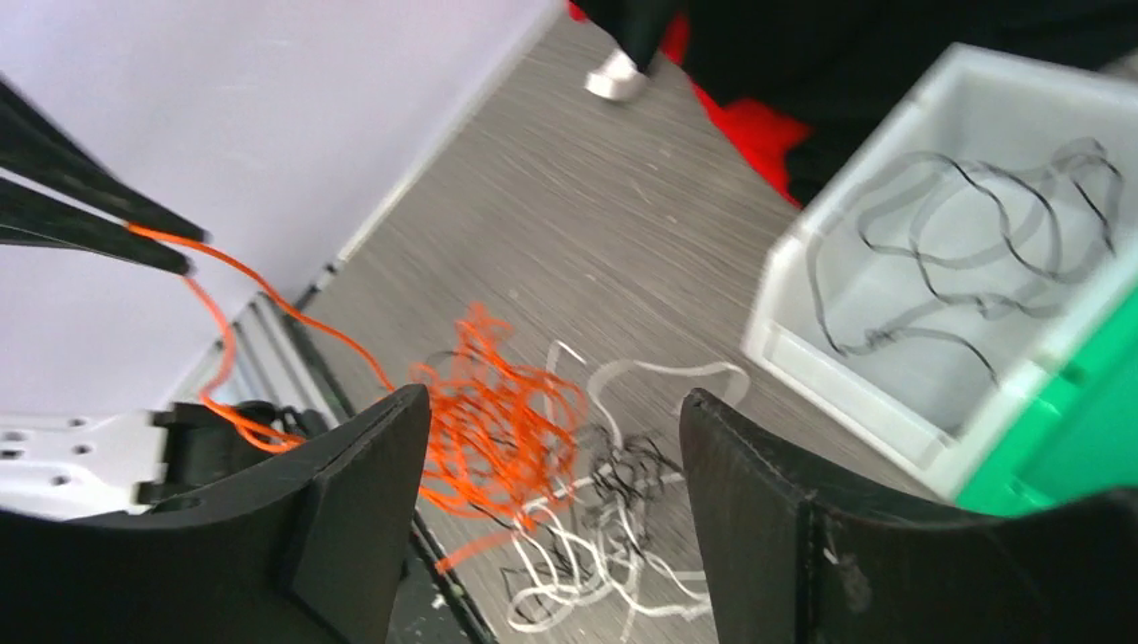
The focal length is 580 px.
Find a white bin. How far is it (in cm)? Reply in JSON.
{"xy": [1021, 114], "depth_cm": 27.5}
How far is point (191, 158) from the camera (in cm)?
55.6
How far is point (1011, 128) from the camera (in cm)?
28.4
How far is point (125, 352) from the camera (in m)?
0.610
